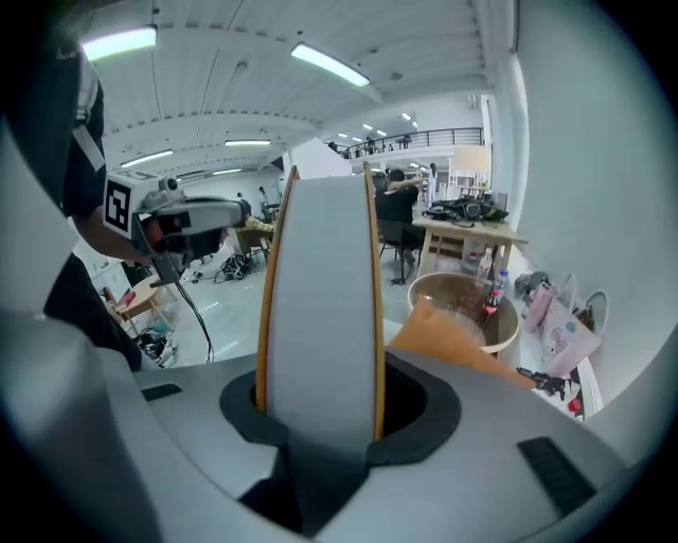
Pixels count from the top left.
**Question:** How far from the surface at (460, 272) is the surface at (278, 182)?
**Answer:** 22.3 feet

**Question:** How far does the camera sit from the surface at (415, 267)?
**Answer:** 6.5 feet

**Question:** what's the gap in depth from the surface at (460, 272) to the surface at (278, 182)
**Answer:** 13.6 feet

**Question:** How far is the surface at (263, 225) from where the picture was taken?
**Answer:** 6.2 feet

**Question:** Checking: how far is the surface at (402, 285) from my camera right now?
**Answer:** 5.4 feet

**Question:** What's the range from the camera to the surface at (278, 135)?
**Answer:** 11.7 feet

